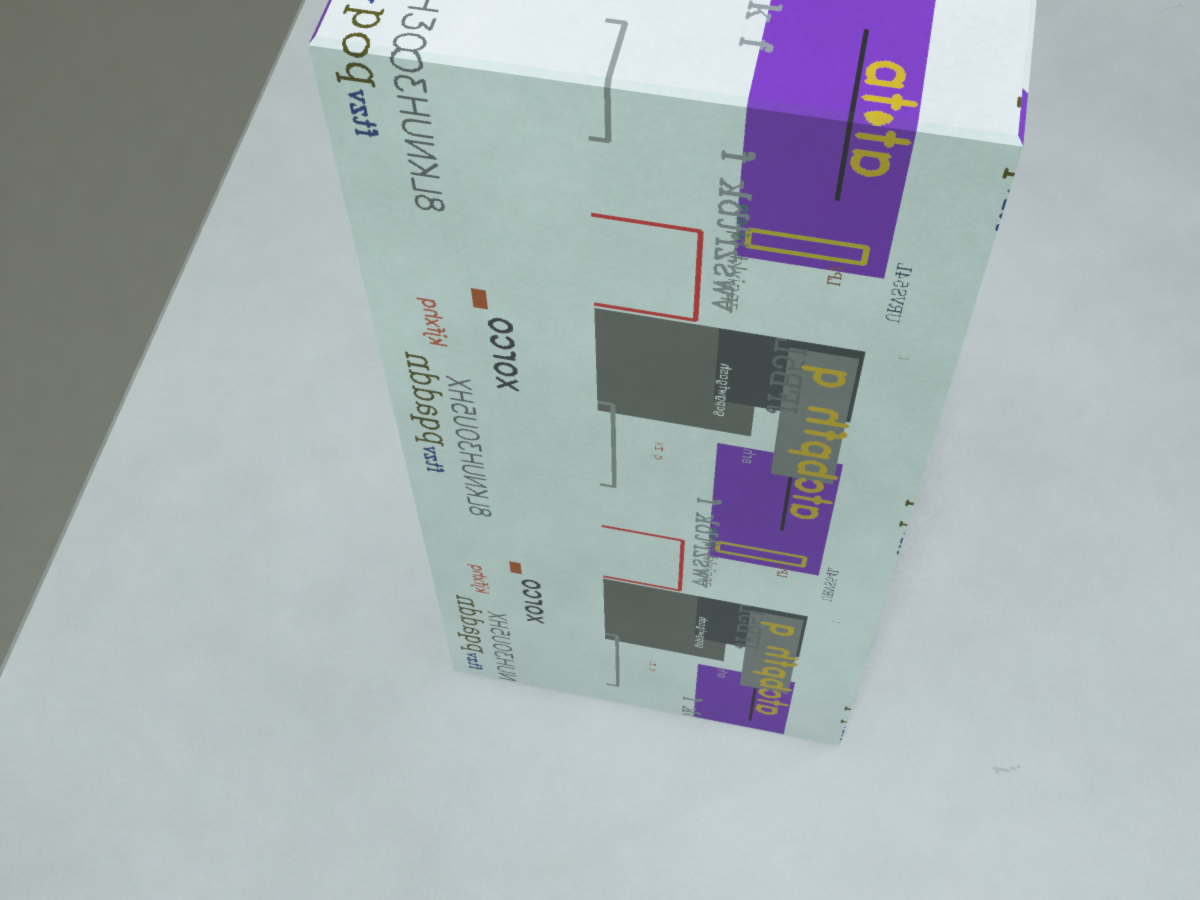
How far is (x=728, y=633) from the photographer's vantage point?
11.13 inches

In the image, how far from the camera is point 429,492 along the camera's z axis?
0.26m

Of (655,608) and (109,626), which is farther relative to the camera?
(109,626)

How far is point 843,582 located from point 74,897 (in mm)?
166

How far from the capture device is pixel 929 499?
1.140ft

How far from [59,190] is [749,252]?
1.59 m

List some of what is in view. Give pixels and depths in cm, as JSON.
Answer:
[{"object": "box", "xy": [672, 317], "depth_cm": 20.7}]

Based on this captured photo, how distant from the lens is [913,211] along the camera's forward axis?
7.08 inches

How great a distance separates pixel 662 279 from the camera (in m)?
0.20

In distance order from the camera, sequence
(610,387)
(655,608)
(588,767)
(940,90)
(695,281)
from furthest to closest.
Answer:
(588,767), (655,608), (610,387), (695,281), (940,90)

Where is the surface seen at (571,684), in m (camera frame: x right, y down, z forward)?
(-0.006, 0.049, 0.318)

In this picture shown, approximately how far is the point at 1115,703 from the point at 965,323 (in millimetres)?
156

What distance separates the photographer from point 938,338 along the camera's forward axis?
0.20 m

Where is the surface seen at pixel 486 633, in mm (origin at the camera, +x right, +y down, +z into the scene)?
(-23, 37, 306)

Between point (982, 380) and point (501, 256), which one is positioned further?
point (982, 380)

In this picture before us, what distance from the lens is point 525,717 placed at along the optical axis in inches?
12.60

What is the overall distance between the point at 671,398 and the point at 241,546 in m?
0.15

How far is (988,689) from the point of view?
0.32 meters
